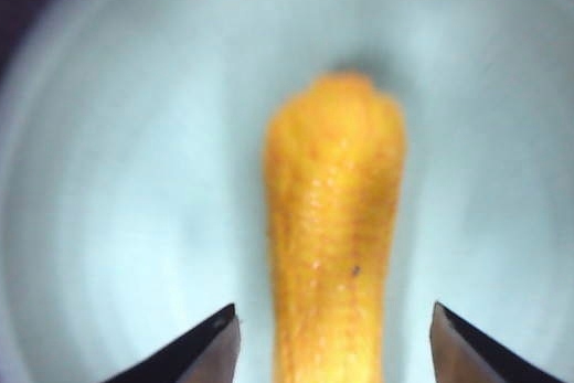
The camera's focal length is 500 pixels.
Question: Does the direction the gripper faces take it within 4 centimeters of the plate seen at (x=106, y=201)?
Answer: No.

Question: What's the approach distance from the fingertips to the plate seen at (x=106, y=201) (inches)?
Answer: 1.5 inches.

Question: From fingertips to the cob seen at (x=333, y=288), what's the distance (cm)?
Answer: 0.8 centimeters.

